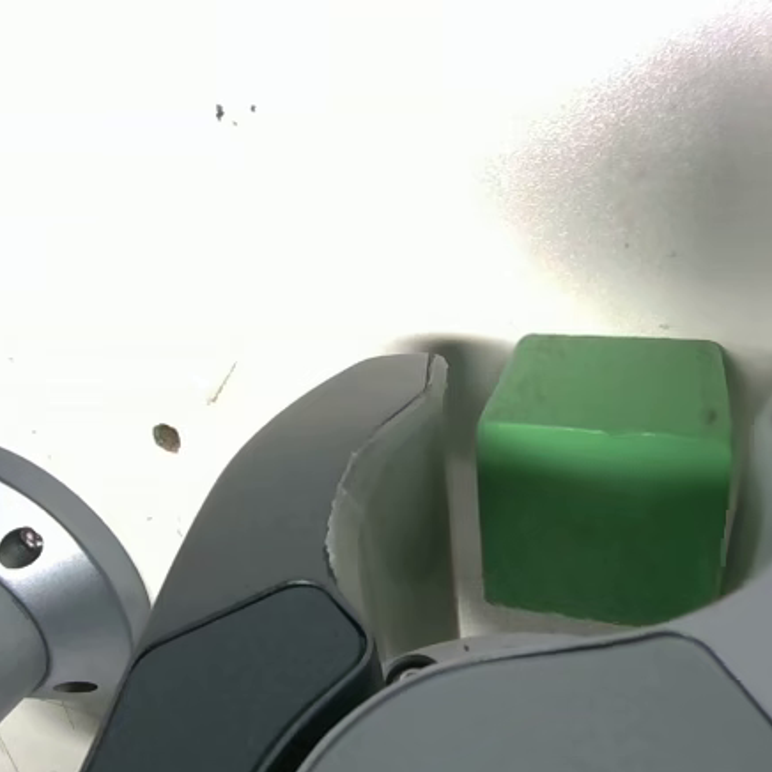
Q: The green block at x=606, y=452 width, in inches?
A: 1.6 in
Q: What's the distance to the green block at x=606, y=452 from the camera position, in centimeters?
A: 10.9 cm
